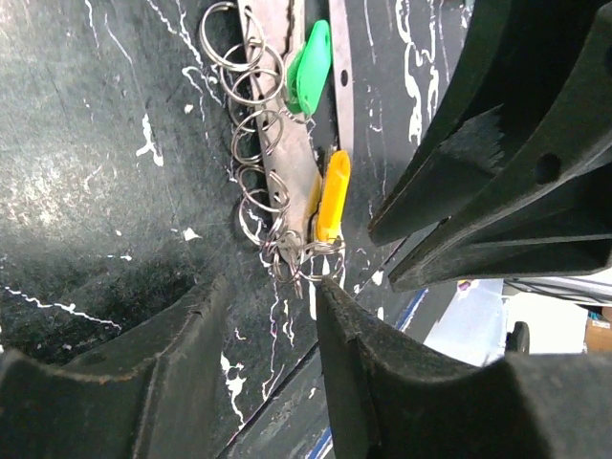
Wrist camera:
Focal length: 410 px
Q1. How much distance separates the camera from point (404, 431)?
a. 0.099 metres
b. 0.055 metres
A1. b.

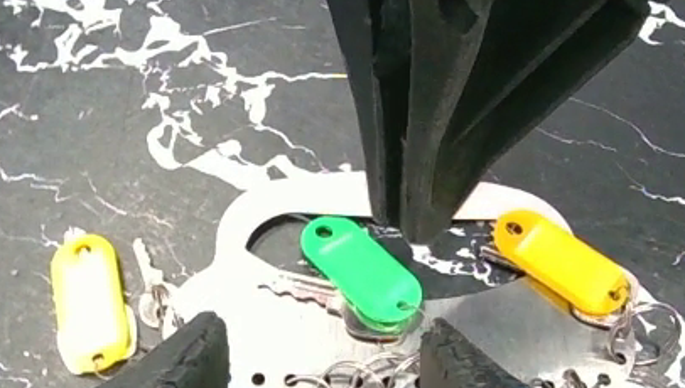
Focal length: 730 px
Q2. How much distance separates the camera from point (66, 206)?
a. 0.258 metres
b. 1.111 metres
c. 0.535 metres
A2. a.

